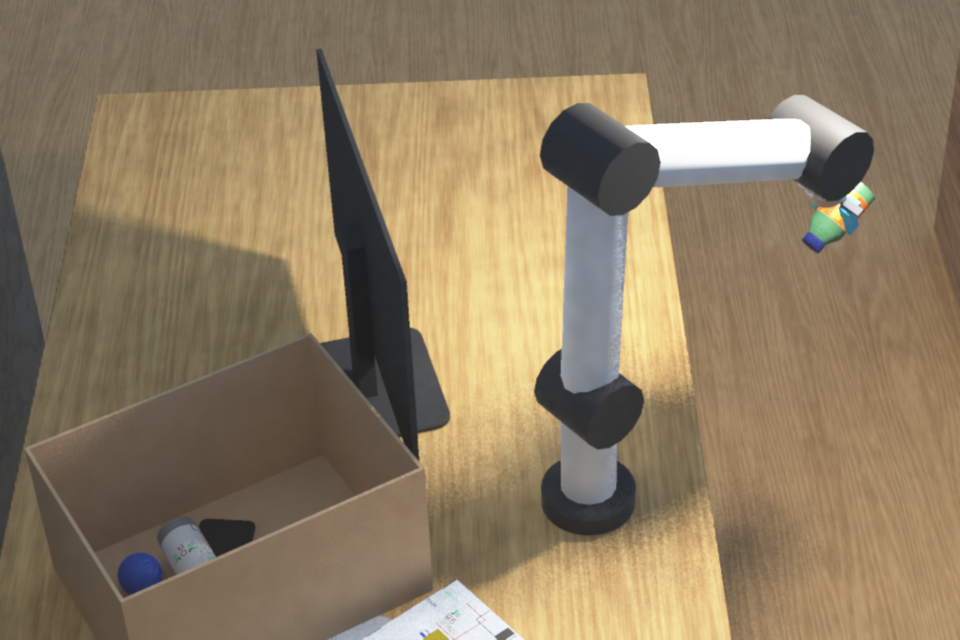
Query: The ball near x=139, y=572 is how far from the camera? (Unit: m) A rough figure will do. Tell me briefly.
Result: The ball near x=139, y=572 sits about 2.6 m away.
Query: For this image, is the camera closer to the spot at pixel x=252, y=142 or not, when compared with the monitor near x=375, y=292?
Result: No.
Query: Looking at this photo, what's the depth of the spot at pixel x=231, y=613? (Unit: m) A rough figure will do. Tell me briefly.
Result: It's about 2.4 m away.
Query: The monitor near x=375, y=292 to the ball near x=139, y=572, how far? (Unit: m) A rough figure will do. Tell me briefly.
Result: About 0.5 m apart.
